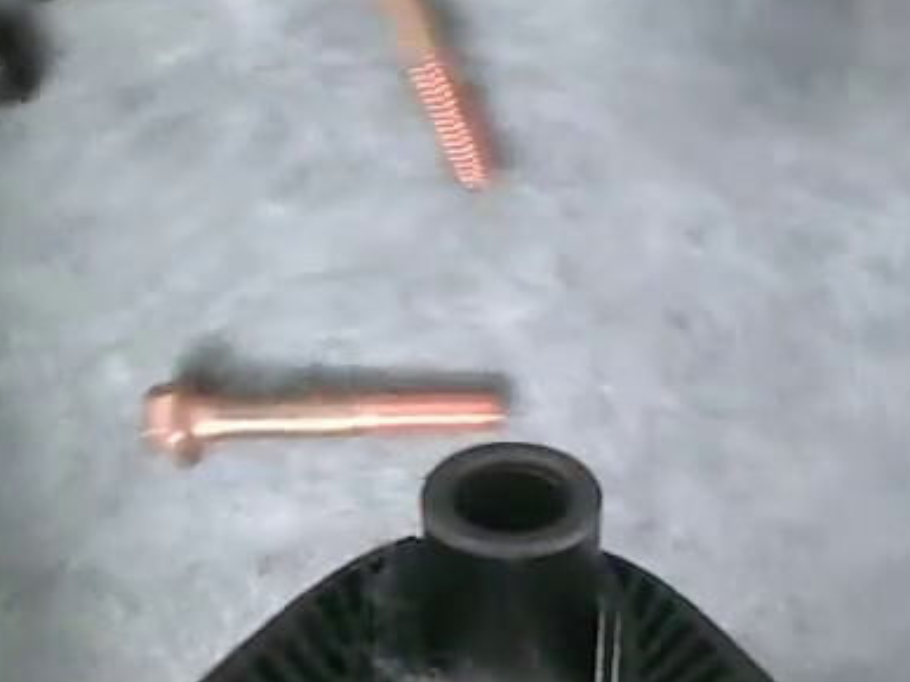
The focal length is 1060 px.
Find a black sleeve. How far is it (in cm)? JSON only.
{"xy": [506, 511], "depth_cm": 11.0}
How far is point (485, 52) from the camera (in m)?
0.209
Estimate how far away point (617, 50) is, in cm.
20.8
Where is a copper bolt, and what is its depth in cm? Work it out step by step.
Location: (325, 412)
Edge pixels: (144, 424), (466, 430)
Apparent span = sqrt((466 - 144)^2 + (430 - 424)^2) = 322 px
Physical span ≈ 6.7 cm
Depth = focal length * physical span / apparent span = 1060 * 6.7 / 322 = 22.1 cm
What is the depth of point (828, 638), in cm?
25.1
